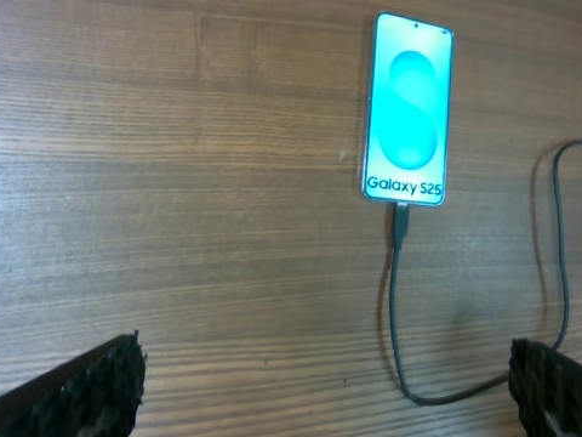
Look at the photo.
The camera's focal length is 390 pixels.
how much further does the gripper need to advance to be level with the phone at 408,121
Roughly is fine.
242 millimetres.
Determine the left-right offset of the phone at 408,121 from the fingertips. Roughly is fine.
Right 58 millimetres.
